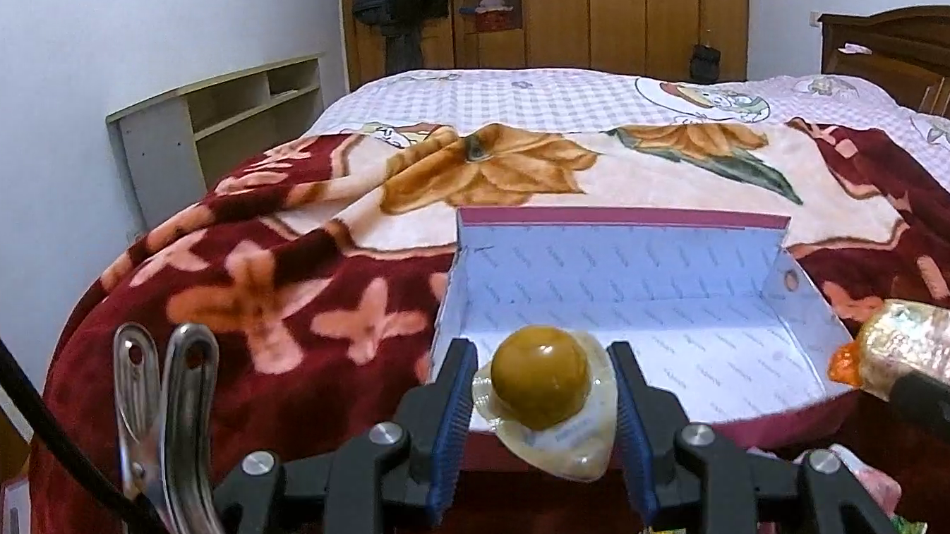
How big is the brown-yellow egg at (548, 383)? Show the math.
Actual size ≈ 2.6 cm
Opposite edges: (510, 335), (573, 414)
Size in pixels = sqrt((573 - 510)^2 + (414 - 335)^2) = 101 px
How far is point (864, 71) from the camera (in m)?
1.440
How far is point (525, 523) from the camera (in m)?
0.197
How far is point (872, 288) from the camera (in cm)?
35.5
